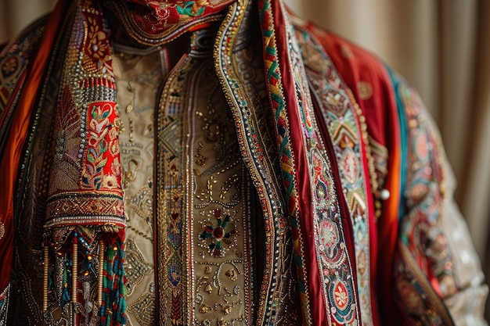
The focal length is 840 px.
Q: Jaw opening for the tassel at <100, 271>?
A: 0.6 cm
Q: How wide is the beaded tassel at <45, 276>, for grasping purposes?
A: 0.6 cm
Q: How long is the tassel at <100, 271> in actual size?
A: 7.9 cm
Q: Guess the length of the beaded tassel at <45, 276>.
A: 8.6 cm
